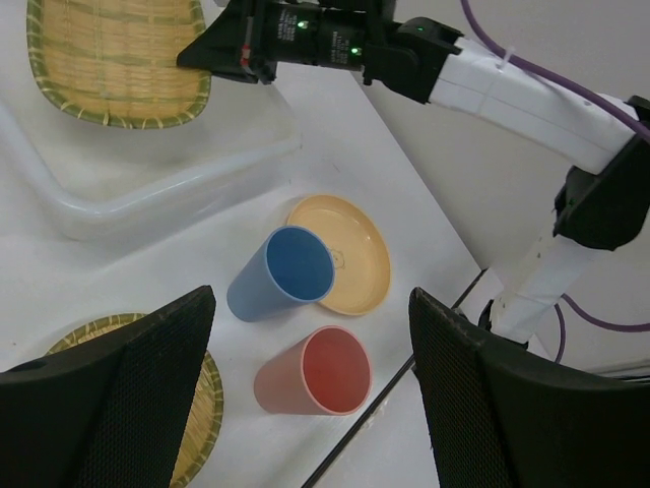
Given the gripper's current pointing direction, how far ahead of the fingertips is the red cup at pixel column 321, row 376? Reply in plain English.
Along where the gripper points, the separation between its tips and the red cup at pixel column 321, row 376 is 9.6 centimeters.
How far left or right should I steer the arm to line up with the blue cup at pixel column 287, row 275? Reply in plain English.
Measured left/right from the fingertips, the blue cup at pixel column 287, row 275 sits 4.0 centimeters to the left.
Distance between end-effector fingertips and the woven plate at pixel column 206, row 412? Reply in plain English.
The distance separating the woven plate at pixel column 206, row 412 from the fingertips is 32.6 centimeters.
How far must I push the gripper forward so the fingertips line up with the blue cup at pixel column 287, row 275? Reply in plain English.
Looking down the gripper's axis, the fingertips are behind the blue cup at pixel column 287, row 275 by 19.9 centimeters.
